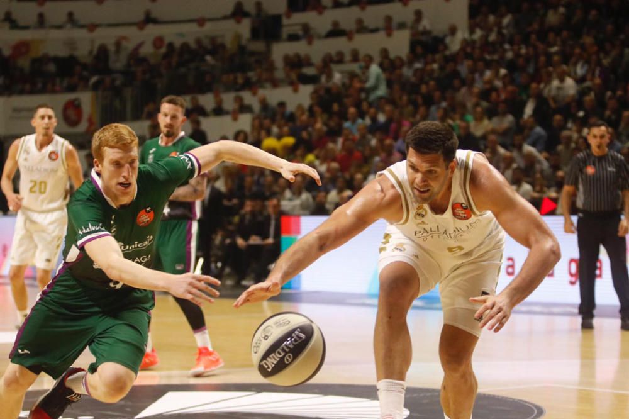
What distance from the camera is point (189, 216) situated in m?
7.54

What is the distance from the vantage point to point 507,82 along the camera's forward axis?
1567 centimetres

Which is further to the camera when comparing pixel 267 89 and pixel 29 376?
pixel 267 89

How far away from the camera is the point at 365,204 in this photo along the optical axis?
437 centimetres

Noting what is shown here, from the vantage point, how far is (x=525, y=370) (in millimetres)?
7227

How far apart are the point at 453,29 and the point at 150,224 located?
1457cm

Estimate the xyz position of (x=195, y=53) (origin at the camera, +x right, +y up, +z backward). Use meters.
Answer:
(-3.00, 3.92, -22.70)

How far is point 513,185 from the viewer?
1269 cm

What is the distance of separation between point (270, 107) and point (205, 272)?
7201 millimetres

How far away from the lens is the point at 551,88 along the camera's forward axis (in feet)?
49.8

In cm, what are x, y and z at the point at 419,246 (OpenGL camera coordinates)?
(57, -20, -484)

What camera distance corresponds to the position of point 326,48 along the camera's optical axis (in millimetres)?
20922

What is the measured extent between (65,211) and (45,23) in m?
16.6

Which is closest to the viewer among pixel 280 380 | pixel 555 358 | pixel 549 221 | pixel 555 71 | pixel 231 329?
pixel 280 380

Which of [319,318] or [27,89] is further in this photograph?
[27,89]

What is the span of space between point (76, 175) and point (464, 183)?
552 centimetres

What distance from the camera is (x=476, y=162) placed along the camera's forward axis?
4.51 metres

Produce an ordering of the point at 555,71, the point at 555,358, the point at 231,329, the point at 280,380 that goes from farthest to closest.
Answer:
the point at 555,71
the point at 231,329
the point at 555,358
the point at 280,380

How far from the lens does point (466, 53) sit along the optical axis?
687 inches

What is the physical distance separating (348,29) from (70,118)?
7408 millimetres

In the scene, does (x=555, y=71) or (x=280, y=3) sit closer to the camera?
(x=555, y=71)

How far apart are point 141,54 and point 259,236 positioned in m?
10.6

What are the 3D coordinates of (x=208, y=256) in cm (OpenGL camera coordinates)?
(-152, -68, -1295)
